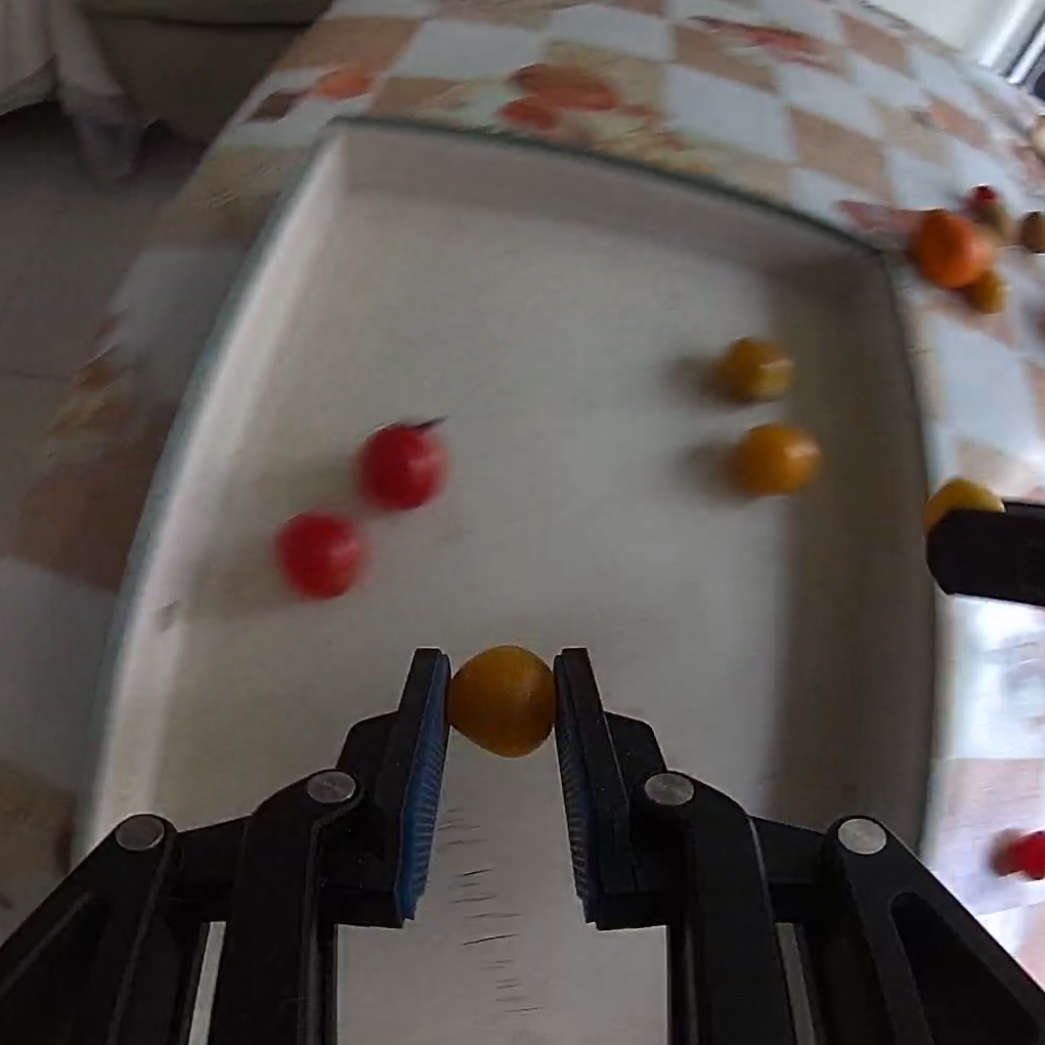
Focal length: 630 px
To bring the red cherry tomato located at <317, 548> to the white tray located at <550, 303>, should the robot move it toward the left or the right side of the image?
right
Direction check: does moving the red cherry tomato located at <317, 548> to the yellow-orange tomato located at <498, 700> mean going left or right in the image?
right
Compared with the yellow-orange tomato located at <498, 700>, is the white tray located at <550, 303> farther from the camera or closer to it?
farther
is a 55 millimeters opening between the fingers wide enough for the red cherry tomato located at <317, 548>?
yes
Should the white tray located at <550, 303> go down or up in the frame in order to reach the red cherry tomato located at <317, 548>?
down
